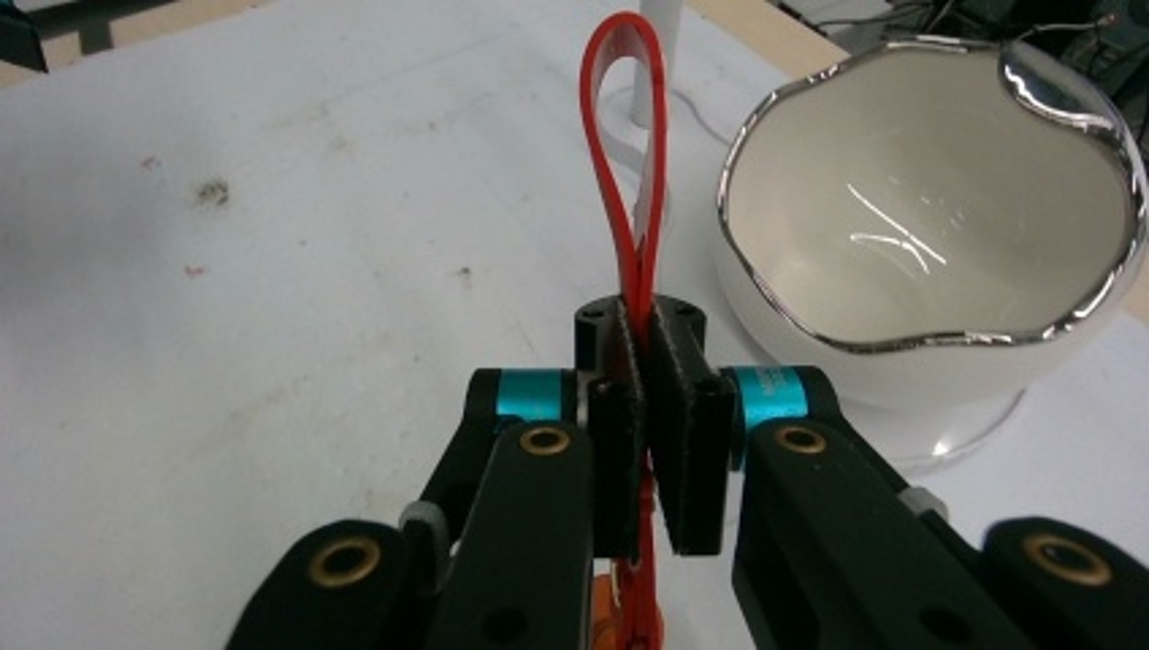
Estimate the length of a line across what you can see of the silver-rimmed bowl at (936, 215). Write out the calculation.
Real span ~ 13.1 cm
Opposite edges: (793, 82), (1067, 356)
Span in pixels = sqrt((1067 - 793)**2 + (356 - 82)**2) = 387 px
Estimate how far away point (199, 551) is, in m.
0.219
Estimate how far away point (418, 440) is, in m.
0.242
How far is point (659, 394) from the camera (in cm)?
9.0
